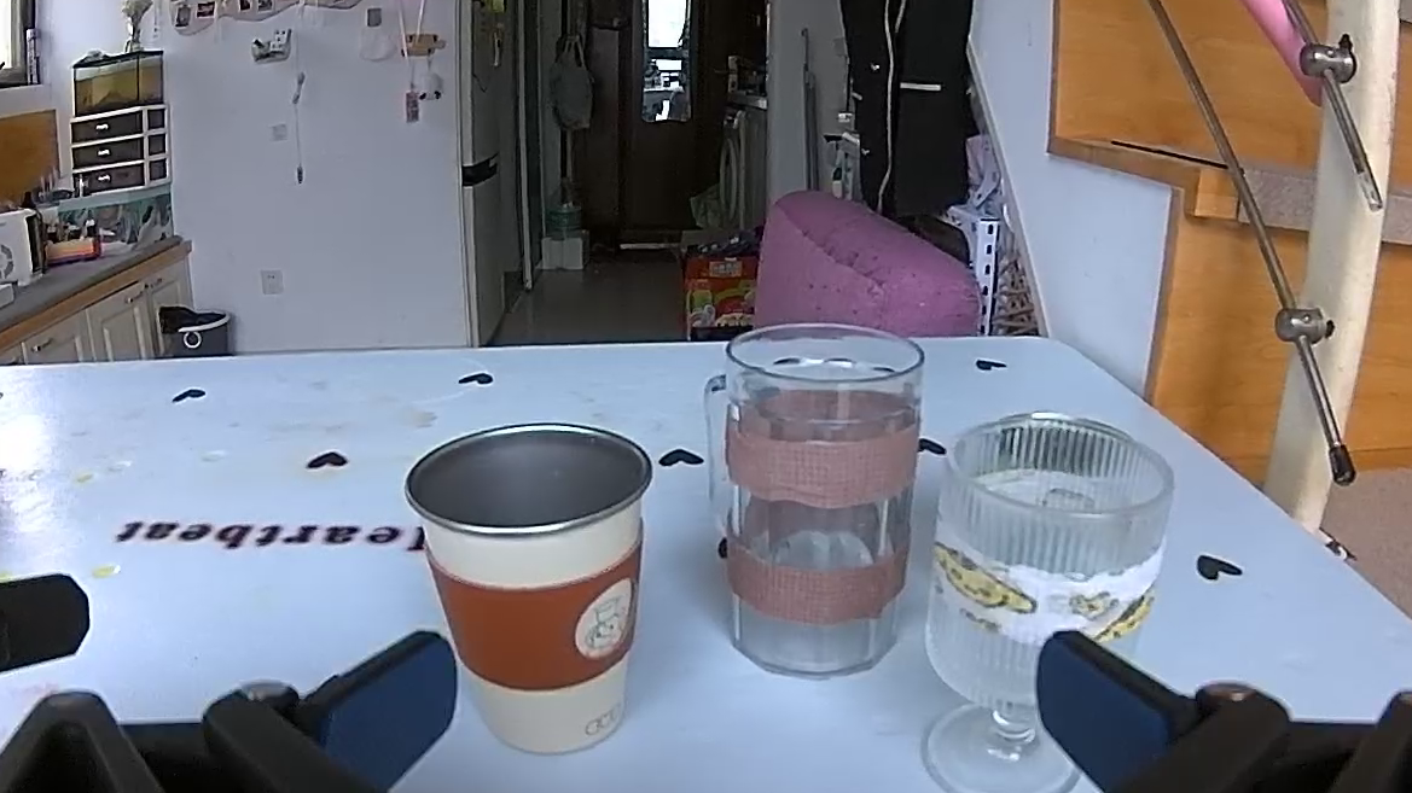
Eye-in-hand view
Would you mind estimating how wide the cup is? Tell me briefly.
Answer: About 7 cm across.
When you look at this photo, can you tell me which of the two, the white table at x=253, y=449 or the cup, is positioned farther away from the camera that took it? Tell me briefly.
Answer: I'd go with the white table.
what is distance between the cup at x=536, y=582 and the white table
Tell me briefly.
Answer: That's roughly 38 cm.
